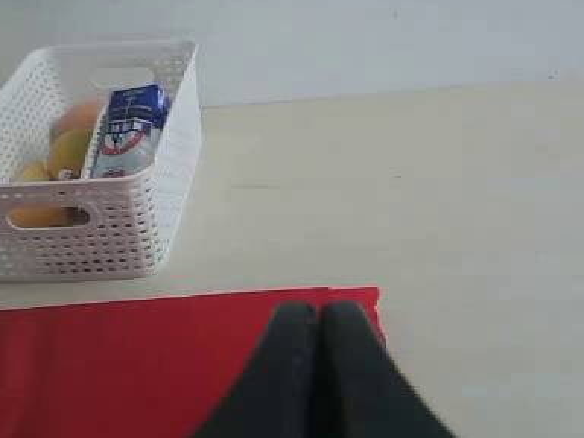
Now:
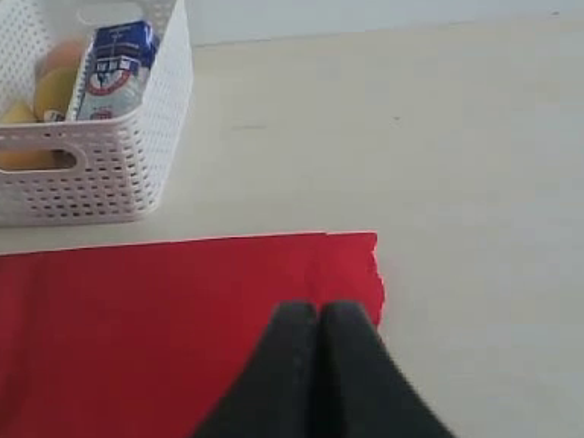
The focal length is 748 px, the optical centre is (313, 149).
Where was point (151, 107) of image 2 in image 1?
[162, 166]
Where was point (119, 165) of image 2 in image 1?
[130, 221]
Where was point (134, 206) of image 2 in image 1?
[144, 262]
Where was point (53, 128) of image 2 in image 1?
[68, 186]
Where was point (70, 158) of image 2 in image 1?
[83, 215]
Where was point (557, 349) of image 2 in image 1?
[556, 402]
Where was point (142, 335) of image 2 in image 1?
[149, 388]
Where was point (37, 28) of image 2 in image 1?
[53, 91]
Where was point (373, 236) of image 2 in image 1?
[375, 291]
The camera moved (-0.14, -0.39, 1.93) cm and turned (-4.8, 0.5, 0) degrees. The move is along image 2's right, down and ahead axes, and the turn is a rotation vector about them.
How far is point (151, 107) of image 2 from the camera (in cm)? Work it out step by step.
Same point in image 1: (162, 166)
Lens distortion: small
Without the rotation = (162, 166) rotated by (4.8, -0.5, 0) degrees = (155, 103)
Shift in x = 155 − 151 = 4 px, too small to triangulate
Depth by eye ≈ 48.5 cm
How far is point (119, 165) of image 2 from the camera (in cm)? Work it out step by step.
Same point in image 1: (130, 221)
Lens distortion: small
Without the rotation = (130, 221) rotated by (4.8, -0.5, 0) degrees = (124, 158)
Shift in y = 158 − 165 = -7 px, too small to triangulate
Depth by eye ≈ 46.7 cm
